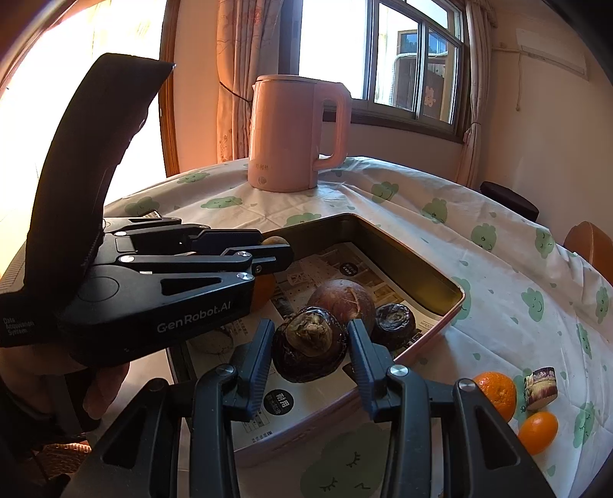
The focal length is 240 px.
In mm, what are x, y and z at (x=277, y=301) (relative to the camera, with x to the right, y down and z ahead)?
(-27, 32, 198)

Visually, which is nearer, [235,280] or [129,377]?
[235,280]

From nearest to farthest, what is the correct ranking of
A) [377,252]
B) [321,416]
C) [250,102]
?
[321,416] → [377,252] → [250,102]

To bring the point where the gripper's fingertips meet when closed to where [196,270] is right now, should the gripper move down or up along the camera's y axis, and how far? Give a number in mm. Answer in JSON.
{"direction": "up", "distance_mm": 34}

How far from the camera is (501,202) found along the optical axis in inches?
53.59

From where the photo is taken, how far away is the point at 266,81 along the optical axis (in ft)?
0.980

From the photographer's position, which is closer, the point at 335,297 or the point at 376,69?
the point at 335,297

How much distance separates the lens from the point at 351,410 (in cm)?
11.8

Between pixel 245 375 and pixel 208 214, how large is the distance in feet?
1.002

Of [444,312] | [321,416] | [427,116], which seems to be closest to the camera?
[321,416]

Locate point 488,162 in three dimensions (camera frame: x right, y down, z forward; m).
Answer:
(1.815, -1.025, 1.697)

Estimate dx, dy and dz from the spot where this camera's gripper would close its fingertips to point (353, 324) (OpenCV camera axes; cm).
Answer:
(2.1, -0.7, -1.8)

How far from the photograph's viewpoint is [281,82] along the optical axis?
0.293 metres

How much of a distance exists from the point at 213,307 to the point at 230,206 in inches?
12.02

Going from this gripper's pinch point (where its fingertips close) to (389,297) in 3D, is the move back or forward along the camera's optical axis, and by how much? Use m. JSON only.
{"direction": "forward", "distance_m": 0.078}

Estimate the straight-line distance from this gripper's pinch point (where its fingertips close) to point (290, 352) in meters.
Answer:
0.029

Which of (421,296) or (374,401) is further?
(421,296)

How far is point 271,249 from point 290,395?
94mm

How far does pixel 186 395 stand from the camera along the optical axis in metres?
0.066

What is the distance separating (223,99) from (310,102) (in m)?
0.689

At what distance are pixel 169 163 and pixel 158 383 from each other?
1.092 m

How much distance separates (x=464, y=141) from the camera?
1626 mm

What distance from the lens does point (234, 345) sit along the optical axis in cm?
16.1

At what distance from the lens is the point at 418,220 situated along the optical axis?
32.8 cm

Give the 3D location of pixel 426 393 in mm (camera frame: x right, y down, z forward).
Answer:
(38, 42, 61)

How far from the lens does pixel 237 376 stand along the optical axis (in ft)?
0.243

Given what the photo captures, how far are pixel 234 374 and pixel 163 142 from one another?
1.096 m
